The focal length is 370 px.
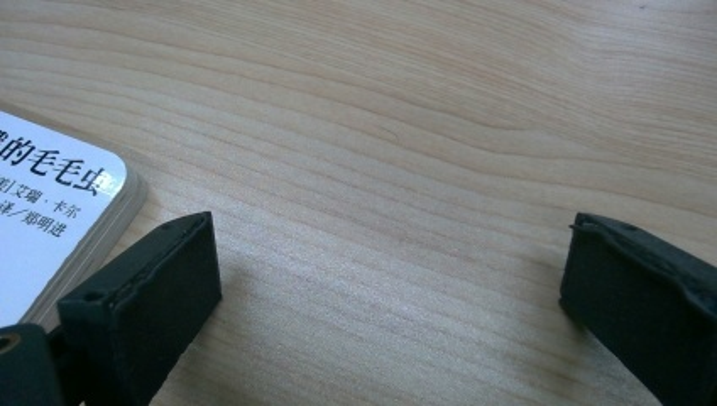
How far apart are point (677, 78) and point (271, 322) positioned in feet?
0.53

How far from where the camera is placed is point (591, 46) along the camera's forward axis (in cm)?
14.1

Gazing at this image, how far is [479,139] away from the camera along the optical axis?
0.12 metres

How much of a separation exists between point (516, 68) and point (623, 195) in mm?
58

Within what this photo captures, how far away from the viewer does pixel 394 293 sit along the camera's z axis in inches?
3.87

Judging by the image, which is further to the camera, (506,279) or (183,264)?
(506,279)

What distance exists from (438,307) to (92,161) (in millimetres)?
104

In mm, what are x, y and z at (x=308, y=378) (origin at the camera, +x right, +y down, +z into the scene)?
(-12, 42, 89)

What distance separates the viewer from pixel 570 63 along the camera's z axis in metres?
0.14

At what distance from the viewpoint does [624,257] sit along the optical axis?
6.7 centimetres

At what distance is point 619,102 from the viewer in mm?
128

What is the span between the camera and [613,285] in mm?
71

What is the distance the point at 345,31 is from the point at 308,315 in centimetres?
10.9

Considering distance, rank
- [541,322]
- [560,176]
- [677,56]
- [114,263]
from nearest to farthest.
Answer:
[114,263], [541,322], [560,176], [677,56]

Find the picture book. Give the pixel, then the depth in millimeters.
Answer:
(53,222), 94 millimeters

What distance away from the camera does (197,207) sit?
0.359 ft

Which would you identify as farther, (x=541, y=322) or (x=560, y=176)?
(x=560, y=176)

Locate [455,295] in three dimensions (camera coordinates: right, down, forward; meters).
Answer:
(0.026, 0.024, 0.098)
